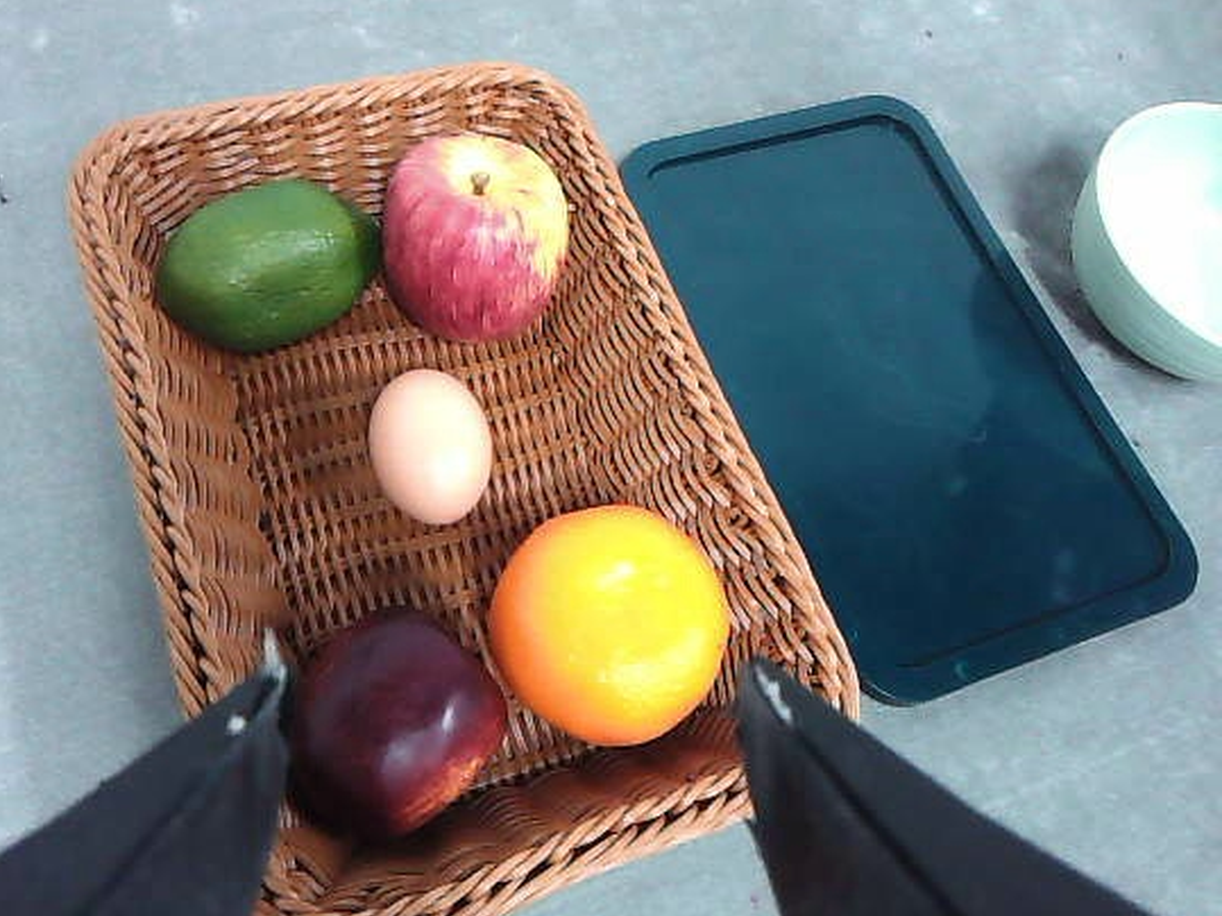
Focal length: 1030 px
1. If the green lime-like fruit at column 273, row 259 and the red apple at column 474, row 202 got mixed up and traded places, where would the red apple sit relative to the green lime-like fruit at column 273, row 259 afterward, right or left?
left
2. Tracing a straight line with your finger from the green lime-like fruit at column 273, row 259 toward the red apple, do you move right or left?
right
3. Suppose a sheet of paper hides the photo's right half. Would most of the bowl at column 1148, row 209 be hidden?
yes
